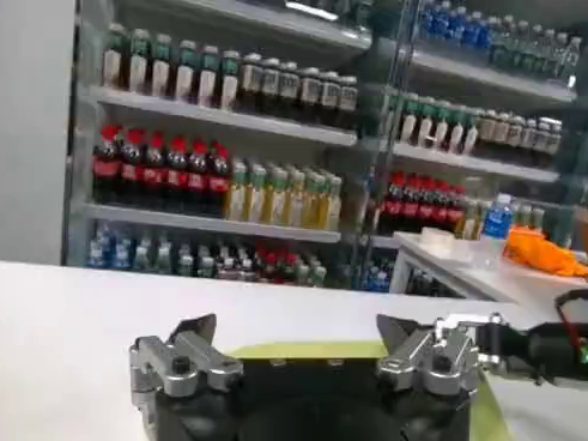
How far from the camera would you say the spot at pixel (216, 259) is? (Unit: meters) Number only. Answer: 1.45
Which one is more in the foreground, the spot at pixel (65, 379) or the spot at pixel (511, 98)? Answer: spot at pixel (65, 379)
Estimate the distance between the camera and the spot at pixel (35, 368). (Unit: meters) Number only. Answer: 0.36
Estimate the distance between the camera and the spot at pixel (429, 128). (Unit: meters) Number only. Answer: 1.56
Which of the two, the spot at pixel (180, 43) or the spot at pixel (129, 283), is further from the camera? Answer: spot at pixel (180, 43)
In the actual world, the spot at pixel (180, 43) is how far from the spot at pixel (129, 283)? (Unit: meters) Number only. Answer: 0.96
